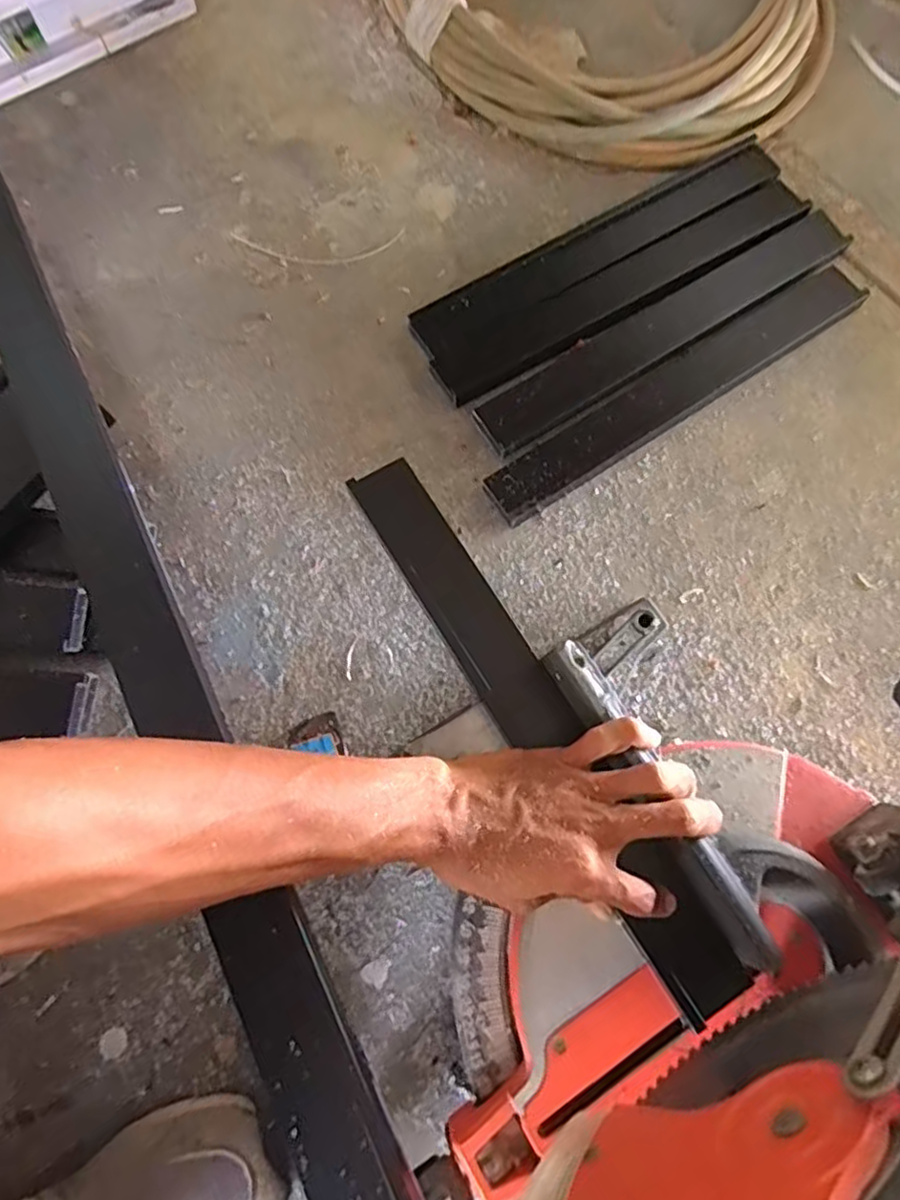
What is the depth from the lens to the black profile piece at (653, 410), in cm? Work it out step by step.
Opposite edges: (495, 504), (848, 279)
Real size parallel to the image plane ≈ 36.0 cm
Size in pixels = √((848 - 495)² + (504 - 279)²) = 419 px
Focal length ≈ 670 px
Distance = focal length × real size / size in pixels = 670 × 36.0 / 419 = 57.6 cm
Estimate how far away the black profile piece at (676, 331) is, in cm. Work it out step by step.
Opposite edges: (486, 436), (834, 225)
Real size parallel to the image plane ≈ 35.9 cm
Size in pixels = √((834 - 486)² + (436 - 225)²) = 407 px
Distance = focal length × real size / size in pixels = 670 × 35.9 / 407 = 59.1 cm
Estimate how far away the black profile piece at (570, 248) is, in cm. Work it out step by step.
Opposite edges: (418, 339), (764, 152)
Real size parallel to the image plane ≈ 36.6 cm
Size in pixels = √((764 - 418)² + (339 - 152)²) = 393 px
Distance = focal length × real size / size in pixels = 670 × 36.6 / 393 = 62.4 cm
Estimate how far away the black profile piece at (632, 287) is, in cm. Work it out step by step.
Opposite edges: (428, 365), (775, 176)
Real size parallel to the image plane ≈ 35.8 cm
Size in pixels = √((775 - 428)² + (365 - 176)²) = 395 px
Distance = focal length × real size / size in pixels = 670 × 35.8 / 395 = 60.7 cm
